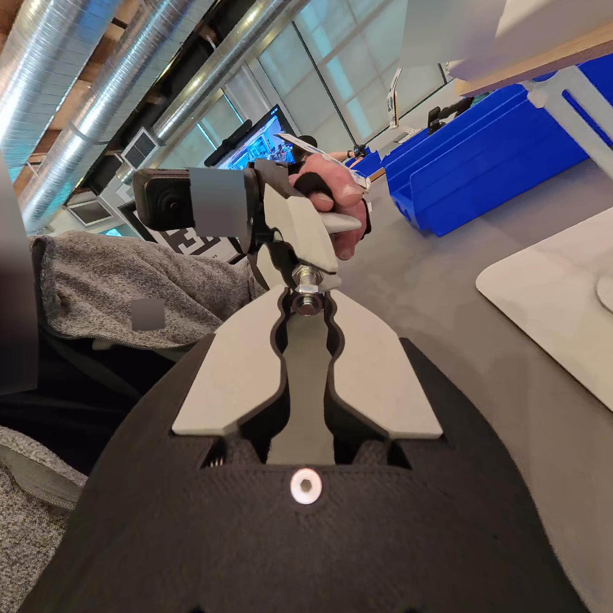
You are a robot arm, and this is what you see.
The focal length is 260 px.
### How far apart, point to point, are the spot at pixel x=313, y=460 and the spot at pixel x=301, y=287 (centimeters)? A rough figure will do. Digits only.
16

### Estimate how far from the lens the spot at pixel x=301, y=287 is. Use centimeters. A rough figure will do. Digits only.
13

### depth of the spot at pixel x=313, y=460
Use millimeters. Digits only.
212

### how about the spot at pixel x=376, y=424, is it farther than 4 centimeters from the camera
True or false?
true

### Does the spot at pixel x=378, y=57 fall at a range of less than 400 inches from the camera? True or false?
true

